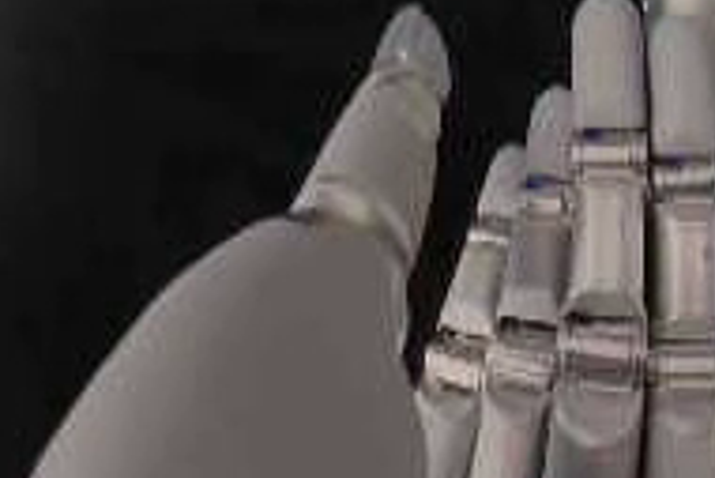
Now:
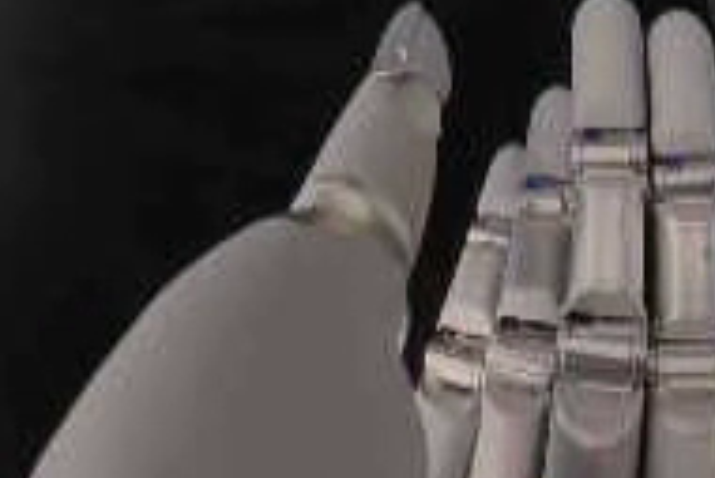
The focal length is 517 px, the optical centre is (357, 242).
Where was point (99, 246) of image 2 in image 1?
[106, 222]
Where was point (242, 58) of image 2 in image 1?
[253, 48]
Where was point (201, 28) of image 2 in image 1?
[214, 15]
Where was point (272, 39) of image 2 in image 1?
[283, 31]
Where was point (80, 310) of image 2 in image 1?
[85, 284]
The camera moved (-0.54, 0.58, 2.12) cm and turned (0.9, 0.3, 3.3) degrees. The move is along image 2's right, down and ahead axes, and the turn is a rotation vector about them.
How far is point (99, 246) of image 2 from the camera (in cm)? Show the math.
Match in image 1: (106, 222)
Lens distortion: too large to triangulate
Estimated depth ≈ 80.6 cm
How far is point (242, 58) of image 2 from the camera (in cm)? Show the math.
Match in image 1: (253, 48)
Lens distortion: too large to triangulate
Estimated depth ≈ 87.9 cm
